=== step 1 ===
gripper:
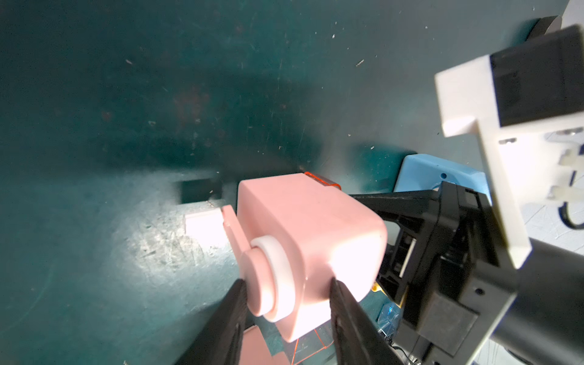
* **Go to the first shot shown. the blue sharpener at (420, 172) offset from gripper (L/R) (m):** 0.143 to the right
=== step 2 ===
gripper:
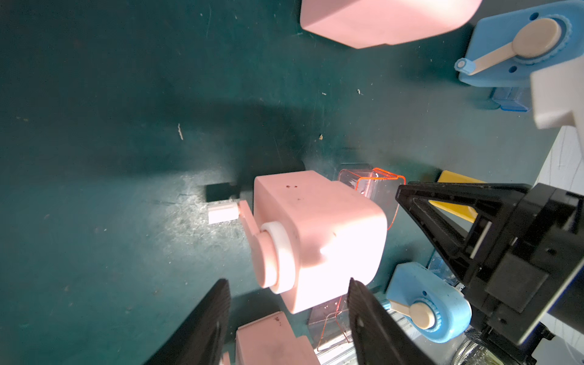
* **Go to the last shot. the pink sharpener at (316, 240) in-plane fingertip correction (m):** 0.013 to the right and 0.019 up
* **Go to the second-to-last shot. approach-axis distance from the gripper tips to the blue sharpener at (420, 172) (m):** 0.140
